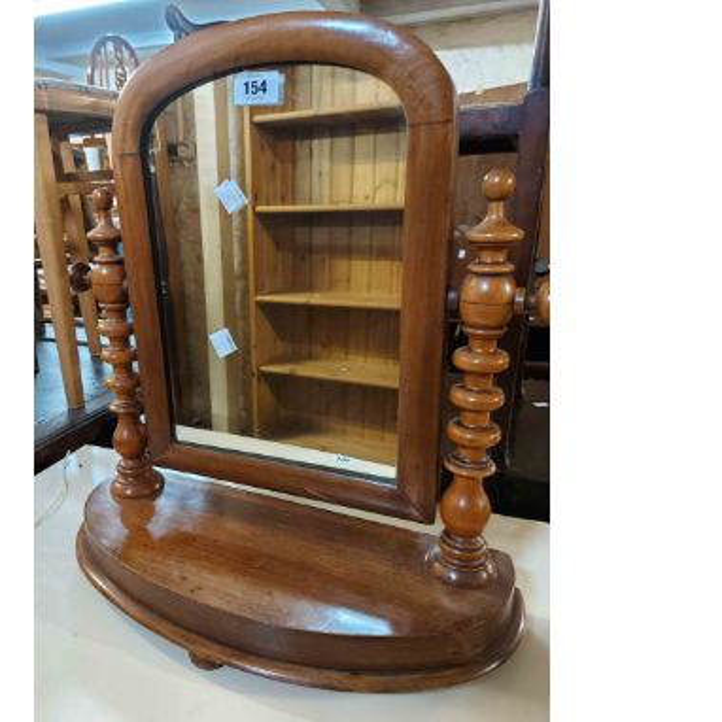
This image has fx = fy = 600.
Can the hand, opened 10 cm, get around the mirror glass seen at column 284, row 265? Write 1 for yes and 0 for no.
0
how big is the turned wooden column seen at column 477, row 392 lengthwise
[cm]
roughly 41.4 cm
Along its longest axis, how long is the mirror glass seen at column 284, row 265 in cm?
roughly 51.4 cm
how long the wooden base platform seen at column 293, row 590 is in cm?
roughly 49.9 cm
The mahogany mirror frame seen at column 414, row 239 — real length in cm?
roughly 50.9 cm
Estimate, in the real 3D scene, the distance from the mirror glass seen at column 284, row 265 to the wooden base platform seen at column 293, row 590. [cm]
roughly 40.8 cm
